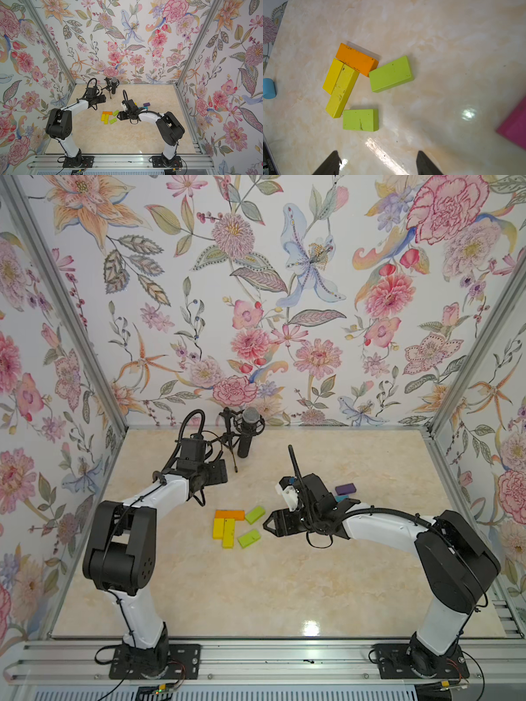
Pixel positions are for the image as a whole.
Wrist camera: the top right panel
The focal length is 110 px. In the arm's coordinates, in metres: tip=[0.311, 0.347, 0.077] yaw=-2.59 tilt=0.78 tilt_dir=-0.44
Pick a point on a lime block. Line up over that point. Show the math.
Lime block: pixel (360, 119)
Where the gripper would land: (403, 144)
Offset right in the picture ≈ -0.061 m
Offset up in the picture ≈ 0.029 m
Picture right, in the arm's axes = (cos(yaw), sin(yaw)) = (cos(-2.59), sin(-2.59)) = (-0.852, -0.524)
Picture up, in the arm's axes = (-sin(yaw), cos(yaw)) = (0.524, -0.852)
Move = offset right · picture right + offset up · picture up = -0.061 · (-0.852, -0.524) + 0.029 · (0.524, -0.852) = (0.067, 0.007) m
Goal = tip + move = (0.311, 0.347) + (0.067, 0.007) = (0.378, 0.354) m
Length of the move = √(0.067² + 0.007²) = 0.067 m
Lined up before moving (within 0.02 m)? 0.067 ≥ 0.02, so no
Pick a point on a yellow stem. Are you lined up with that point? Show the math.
Yellow stem: pixel (342, 90)
Where the gripper would land: (403, 144)
Offset right in the picture ≈ -0.103 m
Offset up in the picture ≈ 0.075 m
Picture right, in the arm's axes = (cos(yaw), sin(yaw)) = (cos(-2.59), sin(-2.59)) = (-0.852, -0.524)
Picture up, in the arm's axes = (-sin(yaw), cos(yaw)) = (0.524, -0.852)
Move = offset right · picture right + offset up · picture up = -0.103 · (-0.852, -0.524) + 0.075 · (0.524, -0.852) = (0.127, -0.010) m
Goal = tip + move = (0.311, 0.347) + (0.127, -0.010) = (0.438, 0.337) m
Length of the move = √(0.127² + (-0.010)²) = 0.127 m
Lined up (within 0.02 m)? 0.127 ≥ 0.02, so no
